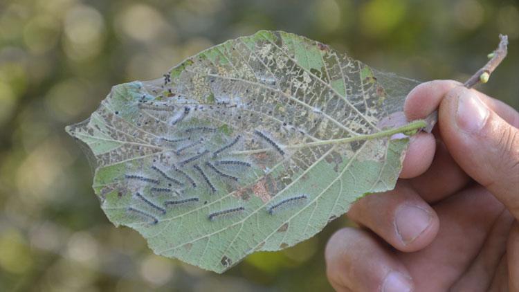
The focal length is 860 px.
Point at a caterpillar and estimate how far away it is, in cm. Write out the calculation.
Location: (285, 202)
Opposite edges: (266, 210), (306, 195)
Size in the image = √((306 - 266)² + (210 - 195)²) = 43 px
Actual size ≈ 1.4 cm
Distance from the camera = focal length · actual size / size in the image = 860 · 1.4 / 43 = 28.0 cm
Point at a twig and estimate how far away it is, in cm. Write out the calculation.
Location: (490, 64)
Opposite edges: (470, 87), (507, 36)
Size in the image = √((507 - 470)² + (87 - 36)²) = 63 px
Actual size ≈ 2.2 cm
Distance from the camera = focal length · actual size / size in the image = 860 · 2.2 / 63 = 30.0 cm
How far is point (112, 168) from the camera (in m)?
0.293
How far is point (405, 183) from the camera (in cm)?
36.2
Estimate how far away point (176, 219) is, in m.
0.289
